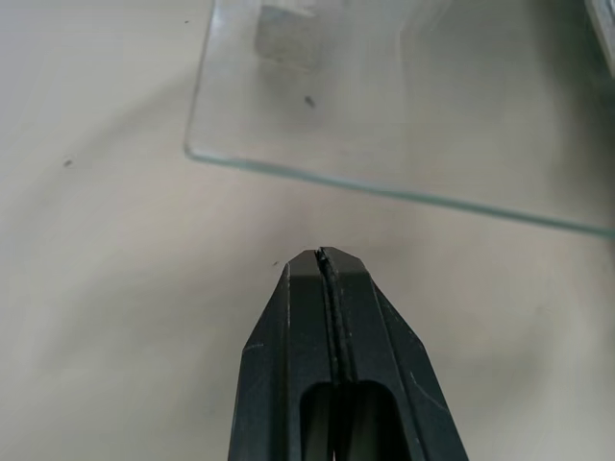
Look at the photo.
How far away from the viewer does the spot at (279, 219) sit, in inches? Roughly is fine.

Approx. 4 inches

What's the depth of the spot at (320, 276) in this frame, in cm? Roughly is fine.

Approx. 8 centimetres

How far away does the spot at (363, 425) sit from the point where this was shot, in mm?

Approx. 60 millimetres

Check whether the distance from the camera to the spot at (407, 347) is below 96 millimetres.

Yes

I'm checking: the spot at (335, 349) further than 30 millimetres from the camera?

Yes

